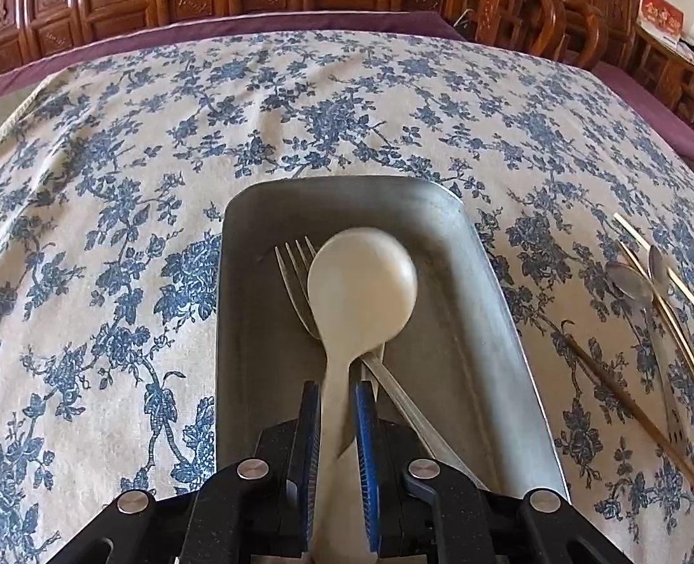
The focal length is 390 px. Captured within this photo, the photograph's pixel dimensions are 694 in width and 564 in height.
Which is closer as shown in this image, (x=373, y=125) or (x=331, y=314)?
(x=331, y=314)

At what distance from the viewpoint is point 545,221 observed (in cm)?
28.1

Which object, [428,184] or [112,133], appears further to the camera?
[112,133]

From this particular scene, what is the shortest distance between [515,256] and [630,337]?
0.10 metres

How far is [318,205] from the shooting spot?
0.683ft

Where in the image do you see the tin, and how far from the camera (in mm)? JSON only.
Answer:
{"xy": [474, 309], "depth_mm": 192}

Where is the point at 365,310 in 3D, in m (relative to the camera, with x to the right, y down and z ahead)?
(0.008, 0.012, 0.163)

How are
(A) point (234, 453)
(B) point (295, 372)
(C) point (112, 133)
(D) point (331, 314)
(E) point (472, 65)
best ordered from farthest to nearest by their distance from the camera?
(E) point (472, 65) → (C) point (112, 133) → (B) point (295, 372) → (D) point (331, 314) → (A) point (234, 453)

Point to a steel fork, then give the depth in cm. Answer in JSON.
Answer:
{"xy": [294, 271], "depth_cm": 21.8}

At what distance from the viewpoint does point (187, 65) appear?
408 millimetres

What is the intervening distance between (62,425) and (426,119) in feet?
1.25

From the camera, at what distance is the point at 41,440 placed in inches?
5.88

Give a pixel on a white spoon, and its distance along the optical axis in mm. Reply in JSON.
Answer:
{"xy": [362, 277], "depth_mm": 167}

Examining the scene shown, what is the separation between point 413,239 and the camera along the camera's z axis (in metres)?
0.23

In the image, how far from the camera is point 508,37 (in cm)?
75.2

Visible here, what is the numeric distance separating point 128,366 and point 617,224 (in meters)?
0.40

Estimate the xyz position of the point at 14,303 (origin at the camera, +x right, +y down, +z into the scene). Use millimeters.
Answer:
(-228, 12, 196)

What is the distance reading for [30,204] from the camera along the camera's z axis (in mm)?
241

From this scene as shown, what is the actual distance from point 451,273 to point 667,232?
11.28 inches

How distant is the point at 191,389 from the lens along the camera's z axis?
18.0cm
